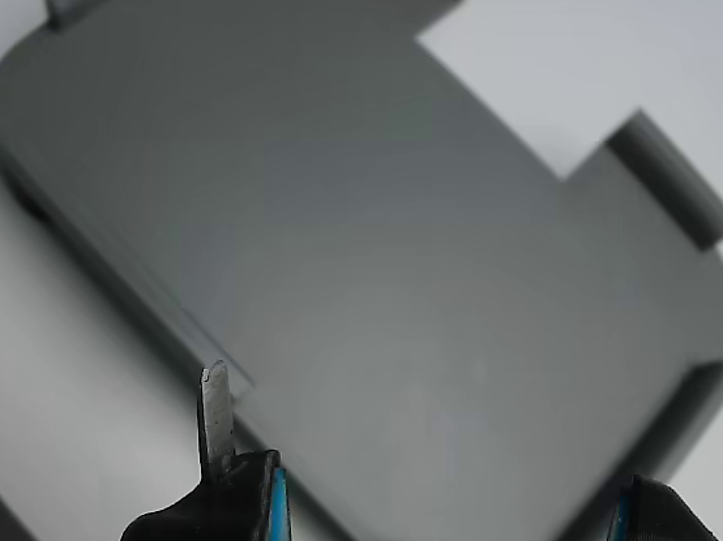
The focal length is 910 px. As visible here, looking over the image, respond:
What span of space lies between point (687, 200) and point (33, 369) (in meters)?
0.240

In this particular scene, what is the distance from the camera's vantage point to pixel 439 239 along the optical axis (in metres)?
0.292

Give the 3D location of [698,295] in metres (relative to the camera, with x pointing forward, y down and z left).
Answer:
(0.307, 0.008, -0.123)

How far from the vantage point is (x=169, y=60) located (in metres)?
0.288

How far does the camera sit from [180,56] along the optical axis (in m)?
0.290

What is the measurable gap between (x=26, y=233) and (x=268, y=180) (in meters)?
0.093

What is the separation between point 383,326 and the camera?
0.915 ft

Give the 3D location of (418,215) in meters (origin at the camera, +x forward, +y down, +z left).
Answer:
(0.293, -0.018, -0.018)

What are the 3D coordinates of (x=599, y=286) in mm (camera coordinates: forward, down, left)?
(299, 5, -81)

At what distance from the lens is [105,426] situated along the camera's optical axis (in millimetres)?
293

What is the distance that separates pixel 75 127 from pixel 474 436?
0.527ft

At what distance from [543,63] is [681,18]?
9.3 cm

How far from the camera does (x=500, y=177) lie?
30.4 centimetres

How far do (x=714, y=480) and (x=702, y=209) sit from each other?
120mm

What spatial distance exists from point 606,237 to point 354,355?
0.100 m

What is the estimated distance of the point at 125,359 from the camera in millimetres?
301

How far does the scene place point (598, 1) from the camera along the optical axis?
1.273 feet

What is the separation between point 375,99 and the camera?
0.302 meters
